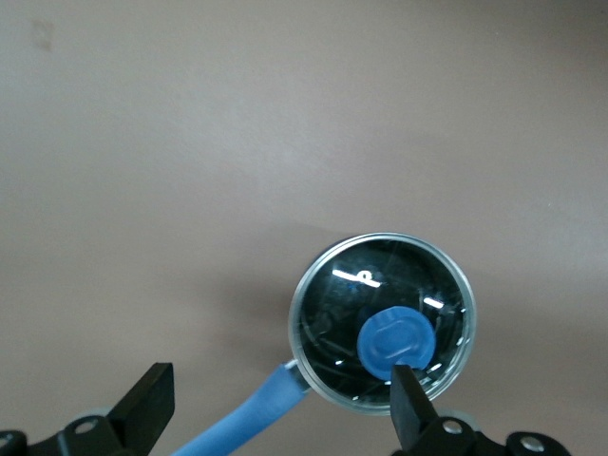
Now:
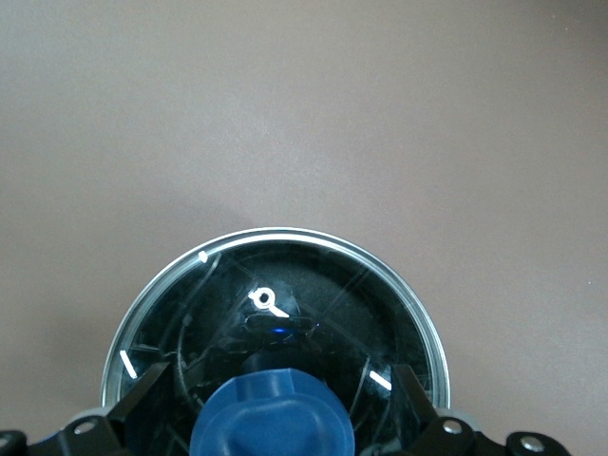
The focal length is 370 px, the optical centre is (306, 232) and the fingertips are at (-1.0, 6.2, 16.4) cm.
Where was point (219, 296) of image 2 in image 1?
[340, 282]
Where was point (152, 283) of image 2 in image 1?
[300, 285]
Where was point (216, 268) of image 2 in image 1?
[332, 267]
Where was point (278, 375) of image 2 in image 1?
[391, 311]
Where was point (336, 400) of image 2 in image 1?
[422, 315]
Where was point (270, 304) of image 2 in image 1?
[368, 278]
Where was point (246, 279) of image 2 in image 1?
[351, 269]
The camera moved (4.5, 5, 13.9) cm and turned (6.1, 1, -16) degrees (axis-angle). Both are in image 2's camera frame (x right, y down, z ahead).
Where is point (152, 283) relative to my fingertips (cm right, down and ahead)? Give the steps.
Same point in image 1: (300, 285)
Lens distortion: small
Without the rotation = (300, 285) rotated by (-6.1, -1, 16) degrees = (273, 321)
Shift in x = 273 - 152 = 121 px
Pixels from centre = 273 - 306 = -33 px
Depth = (focal length * move right - pixels from centre * move ahead) / shift = (370 * 4.5 - (-33) * 13.9) / 121 = (1665 - (-458.7)) / 121 = 2123.7 / 121 = 17.6 cm
Right of the camera = (x - centre x) * depth / focal length = (152 - 306) * 17.6 / 370 = -7.3 cm
Down from the camera = (y - centre y) * depth / focal length = (283 - 232) * 17.6 / 370 = 2.4 cm
From the fingertips = (right, down, depth) - fingertips = (-7.3, 2.4, 17.6) - (-1.0, 6.2, 16.4) = (-6.3, -3.8, 1.2) cm
If I closed now, would that point be between the fingertips? no
